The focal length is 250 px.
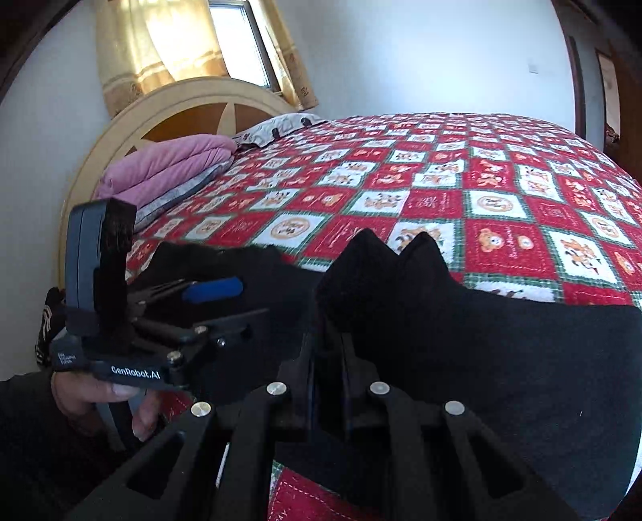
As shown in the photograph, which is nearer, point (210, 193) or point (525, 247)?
point (525, 247)

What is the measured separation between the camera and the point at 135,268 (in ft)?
1.36

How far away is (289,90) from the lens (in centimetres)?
147.4

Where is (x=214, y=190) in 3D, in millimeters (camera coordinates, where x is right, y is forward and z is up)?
(-322, 643, 251)

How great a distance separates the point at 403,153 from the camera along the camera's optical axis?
50.3 centimetres

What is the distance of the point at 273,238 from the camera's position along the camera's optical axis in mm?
312

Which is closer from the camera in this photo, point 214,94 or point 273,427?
point 273,427

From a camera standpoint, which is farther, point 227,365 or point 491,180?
point 491,180

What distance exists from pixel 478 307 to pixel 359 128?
0.92 meters

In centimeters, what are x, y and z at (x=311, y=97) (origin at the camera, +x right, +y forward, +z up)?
(-9.7, 156.8, 140.7)

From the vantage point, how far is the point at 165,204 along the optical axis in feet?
2.09

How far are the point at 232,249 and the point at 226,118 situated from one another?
131.3 cm

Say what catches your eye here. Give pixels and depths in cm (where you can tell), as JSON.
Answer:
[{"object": "pants", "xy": [482, 361], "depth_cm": 12.3}, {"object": "curtained window", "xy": [241, 40]}]

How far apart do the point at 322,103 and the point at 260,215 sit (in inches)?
91.46

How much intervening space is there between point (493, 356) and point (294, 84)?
204.5cm

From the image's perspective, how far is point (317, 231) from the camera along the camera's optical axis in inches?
12.02

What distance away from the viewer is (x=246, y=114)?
4.077ft

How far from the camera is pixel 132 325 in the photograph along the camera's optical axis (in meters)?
0.12
